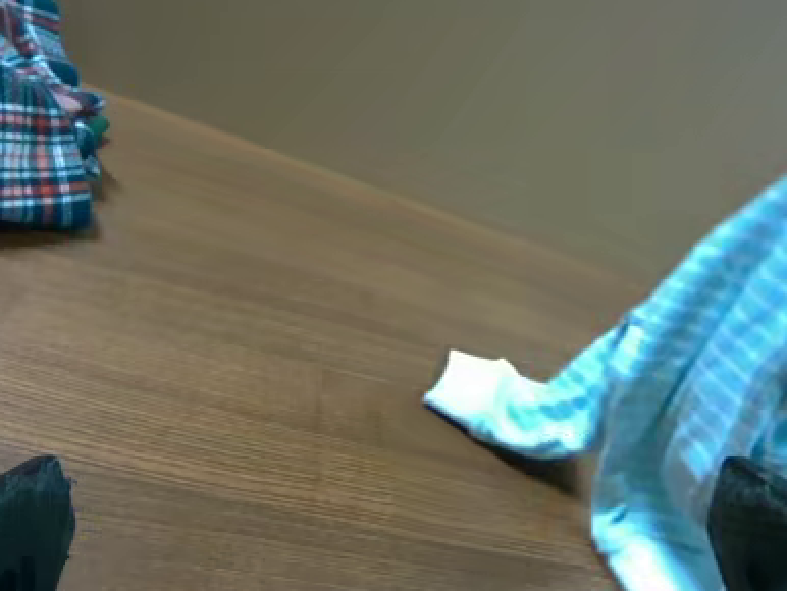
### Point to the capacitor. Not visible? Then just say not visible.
not visible

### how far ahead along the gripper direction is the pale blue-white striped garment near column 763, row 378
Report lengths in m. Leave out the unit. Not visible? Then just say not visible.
0.145

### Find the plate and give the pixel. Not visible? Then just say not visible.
not visible

